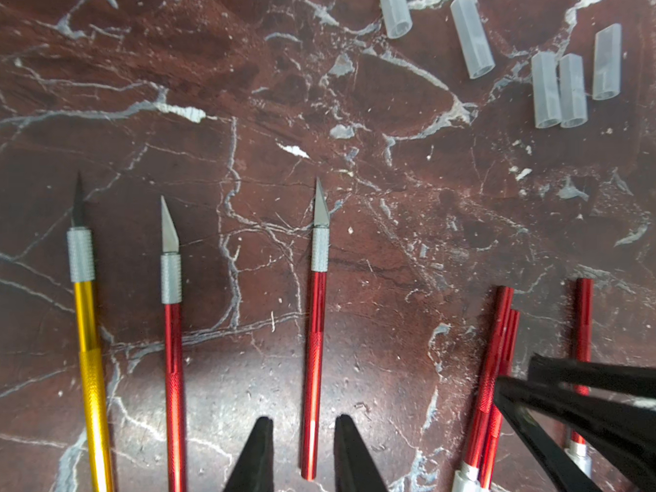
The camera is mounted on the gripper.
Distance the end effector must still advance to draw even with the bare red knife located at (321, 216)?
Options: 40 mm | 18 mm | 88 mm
88 mm
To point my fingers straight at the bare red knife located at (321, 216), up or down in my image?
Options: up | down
up
